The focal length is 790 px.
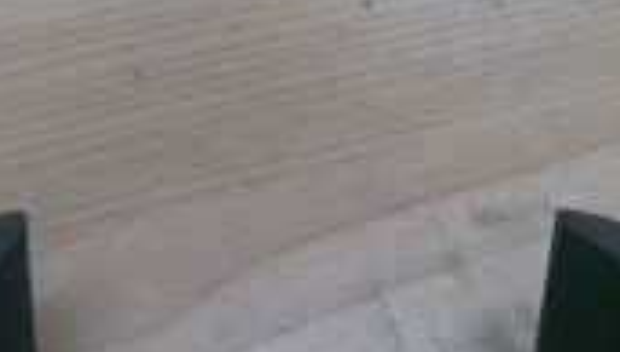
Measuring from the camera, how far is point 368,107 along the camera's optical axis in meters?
0.13

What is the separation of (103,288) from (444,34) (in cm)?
7.3

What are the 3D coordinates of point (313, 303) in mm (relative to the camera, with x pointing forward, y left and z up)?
(111, 0, -18)

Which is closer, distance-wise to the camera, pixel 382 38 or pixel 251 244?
pixel 251 244

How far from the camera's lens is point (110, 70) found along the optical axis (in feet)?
0.43

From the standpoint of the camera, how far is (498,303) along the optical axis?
0.11 m

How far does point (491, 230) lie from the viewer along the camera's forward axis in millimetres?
120

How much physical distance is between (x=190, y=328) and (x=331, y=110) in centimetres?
4.4

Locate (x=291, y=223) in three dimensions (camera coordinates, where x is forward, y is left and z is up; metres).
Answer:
(0.118, 0.003, -0.007)

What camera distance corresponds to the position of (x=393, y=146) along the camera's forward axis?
12.7 centimetres

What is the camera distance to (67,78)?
128 millimetres

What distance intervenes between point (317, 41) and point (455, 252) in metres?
0.04

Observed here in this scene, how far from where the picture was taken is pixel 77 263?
11.0 centimetres

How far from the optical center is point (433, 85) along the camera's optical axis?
13.5 centimetres

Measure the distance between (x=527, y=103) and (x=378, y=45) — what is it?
26 mm

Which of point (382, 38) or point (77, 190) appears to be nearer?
point (77, 190)

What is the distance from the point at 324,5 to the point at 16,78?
0.06m

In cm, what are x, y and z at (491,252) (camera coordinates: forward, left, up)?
(11.8, -2.6, -1.1)

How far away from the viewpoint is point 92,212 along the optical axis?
115 mm

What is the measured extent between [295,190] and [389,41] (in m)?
0.04
